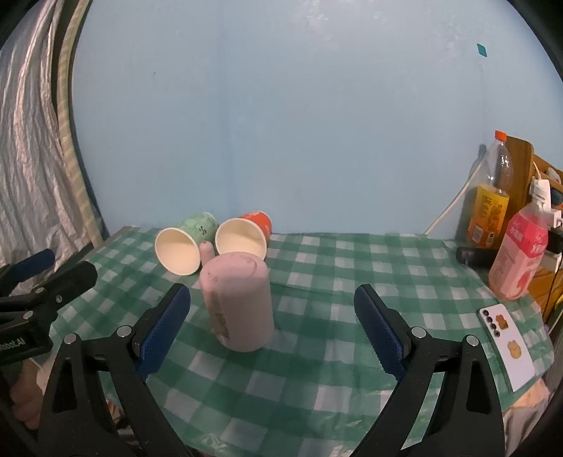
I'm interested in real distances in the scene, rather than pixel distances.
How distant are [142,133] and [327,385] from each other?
581 mm

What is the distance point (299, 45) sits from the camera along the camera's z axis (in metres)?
0.283

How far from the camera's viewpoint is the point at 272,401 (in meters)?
0.160

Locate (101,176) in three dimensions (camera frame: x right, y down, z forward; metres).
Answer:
(-0.517, -0.158, 0.490)

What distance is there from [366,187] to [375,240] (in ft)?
0.359

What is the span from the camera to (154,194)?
0.482 m

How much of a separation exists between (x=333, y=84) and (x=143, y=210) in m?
0.538

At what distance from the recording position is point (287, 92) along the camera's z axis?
33.3 centimetres

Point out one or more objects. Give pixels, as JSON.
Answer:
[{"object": "curtain", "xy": [32, 141]}, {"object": "pink carton", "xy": [519, 253]}, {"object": "white phone", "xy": [507, 346]}]

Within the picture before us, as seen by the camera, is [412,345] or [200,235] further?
[200,235]

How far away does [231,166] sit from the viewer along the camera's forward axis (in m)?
0.418

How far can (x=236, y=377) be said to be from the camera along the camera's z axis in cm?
18.6

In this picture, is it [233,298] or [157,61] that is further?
[157,61]

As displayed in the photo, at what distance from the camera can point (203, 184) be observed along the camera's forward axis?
0.447 metres

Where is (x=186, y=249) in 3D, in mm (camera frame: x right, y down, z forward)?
(-165, 40, 390)

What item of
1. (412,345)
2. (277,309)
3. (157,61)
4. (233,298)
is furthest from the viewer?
(157,61)

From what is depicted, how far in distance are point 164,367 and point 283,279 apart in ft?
0.709

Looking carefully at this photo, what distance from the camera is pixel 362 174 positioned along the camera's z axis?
37.8cm
